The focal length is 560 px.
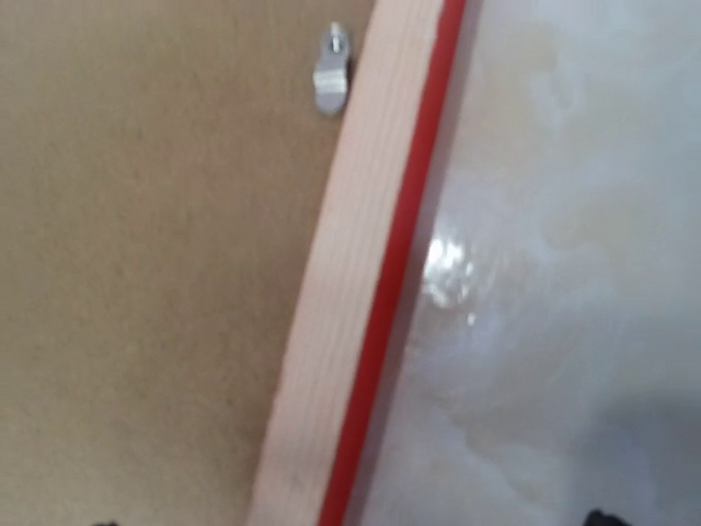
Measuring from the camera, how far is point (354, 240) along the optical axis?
0.387 ft

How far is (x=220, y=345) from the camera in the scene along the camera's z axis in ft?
0.446

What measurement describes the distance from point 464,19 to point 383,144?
0.045 meters

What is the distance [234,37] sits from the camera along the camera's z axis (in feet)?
0.508

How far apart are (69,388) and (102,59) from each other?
0.342 feet

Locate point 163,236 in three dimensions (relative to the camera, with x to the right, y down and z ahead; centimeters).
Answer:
(-4.9, -0.7, 14.7)

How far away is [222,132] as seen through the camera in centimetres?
15.0

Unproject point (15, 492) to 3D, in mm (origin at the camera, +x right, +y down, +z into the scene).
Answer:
(-101, 71, 150)

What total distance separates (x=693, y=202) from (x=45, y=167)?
0.600 ft

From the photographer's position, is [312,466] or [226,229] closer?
[312,466]

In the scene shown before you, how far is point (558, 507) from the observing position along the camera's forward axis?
0.356ft

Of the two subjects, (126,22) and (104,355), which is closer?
(104,355)

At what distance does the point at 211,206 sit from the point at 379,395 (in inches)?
2.58

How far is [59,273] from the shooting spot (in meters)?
0.156

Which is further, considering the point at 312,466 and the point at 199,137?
the point at 199,137

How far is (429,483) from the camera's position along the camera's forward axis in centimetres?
11.8

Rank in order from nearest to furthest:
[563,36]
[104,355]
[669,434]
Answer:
[669,434], [563,36], [104,355]

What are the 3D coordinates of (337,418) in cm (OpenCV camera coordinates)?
(-0.1, 3.2, 11.4)

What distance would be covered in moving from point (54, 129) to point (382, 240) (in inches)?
4.81

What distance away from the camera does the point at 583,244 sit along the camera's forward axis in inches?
4.57

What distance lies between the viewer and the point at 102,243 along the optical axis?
0.153 metres

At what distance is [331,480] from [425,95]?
8.5 cm

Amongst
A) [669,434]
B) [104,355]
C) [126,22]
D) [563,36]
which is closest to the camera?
[669,434]
